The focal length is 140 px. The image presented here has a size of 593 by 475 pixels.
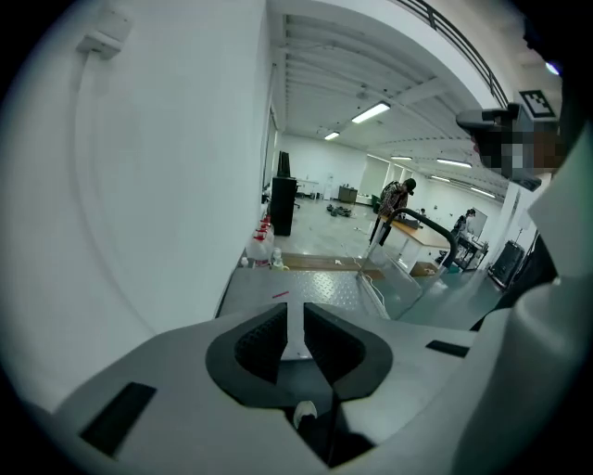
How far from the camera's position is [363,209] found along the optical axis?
5.652 metres

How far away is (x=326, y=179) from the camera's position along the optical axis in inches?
211.42

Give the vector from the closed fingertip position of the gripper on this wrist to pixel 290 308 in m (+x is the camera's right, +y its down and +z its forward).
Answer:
(-0.043, 0.393, 0.684)

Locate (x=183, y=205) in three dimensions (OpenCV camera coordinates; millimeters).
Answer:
(-397, -107, 408)

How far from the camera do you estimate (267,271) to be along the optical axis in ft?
3.457

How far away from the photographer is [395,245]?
2.974 m

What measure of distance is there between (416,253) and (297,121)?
5.044 meters

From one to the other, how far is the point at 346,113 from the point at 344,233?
120.34 inches

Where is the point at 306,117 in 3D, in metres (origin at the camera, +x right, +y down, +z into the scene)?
(0.307, -3.595, 3.457)

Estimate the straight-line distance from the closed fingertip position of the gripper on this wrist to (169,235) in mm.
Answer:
472

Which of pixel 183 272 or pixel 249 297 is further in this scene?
pixel 249 297

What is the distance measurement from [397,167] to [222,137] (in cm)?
677.9

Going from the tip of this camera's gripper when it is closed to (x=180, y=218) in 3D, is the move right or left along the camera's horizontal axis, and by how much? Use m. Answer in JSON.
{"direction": "left", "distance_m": 0.408}

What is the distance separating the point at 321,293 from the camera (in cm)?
92.7

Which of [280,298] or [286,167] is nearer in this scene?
[280,298]

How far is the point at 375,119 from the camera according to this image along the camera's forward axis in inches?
100.20

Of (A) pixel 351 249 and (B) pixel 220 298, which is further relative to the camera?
(A) pixel 351 249

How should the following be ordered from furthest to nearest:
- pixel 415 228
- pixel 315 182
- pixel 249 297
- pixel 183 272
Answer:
pixel 315 182 → pixel 415 228 → pixel 249 297 → pixel 183 272

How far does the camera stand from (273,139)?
4093 mm

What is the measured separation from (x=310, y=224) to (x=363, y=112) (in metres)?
2.699

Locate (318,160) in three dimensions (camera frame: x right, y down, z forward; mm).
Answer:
(877, -3002, 5065)

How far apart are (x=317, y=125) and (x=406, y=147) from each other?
126.83 inches

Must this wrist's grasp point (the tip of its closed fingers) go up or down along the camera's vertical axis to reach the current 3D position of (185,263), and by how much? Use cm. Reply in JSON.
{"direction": "down", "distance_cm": 5.5}

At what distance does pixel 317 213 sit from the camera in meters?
4.305

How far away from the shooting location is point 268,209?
3.088 meters

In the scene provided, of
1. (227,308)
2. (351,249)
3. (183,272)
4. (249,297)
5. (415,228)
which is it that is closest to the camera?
(183,272)

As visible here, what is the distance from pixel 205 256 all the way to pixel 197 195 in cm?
29.3
